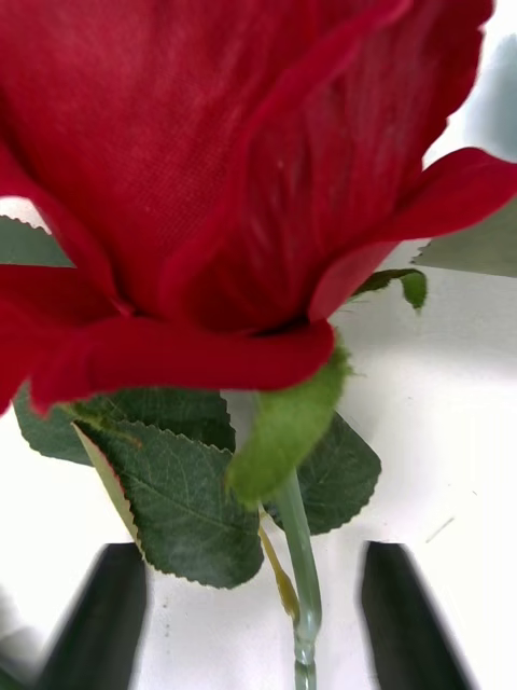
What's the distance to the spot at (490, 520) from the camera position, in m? 0.130 m.
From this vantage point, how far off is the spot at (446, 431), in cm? 12.1 cm.
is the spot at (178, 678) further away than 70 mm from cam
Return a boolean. True
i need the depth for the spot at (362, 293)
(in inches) 4.2 in.
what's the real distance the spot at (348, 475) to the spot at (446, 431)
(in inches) 1.3 in.
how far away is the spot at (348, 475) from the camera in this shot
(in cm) 11.0 cm.
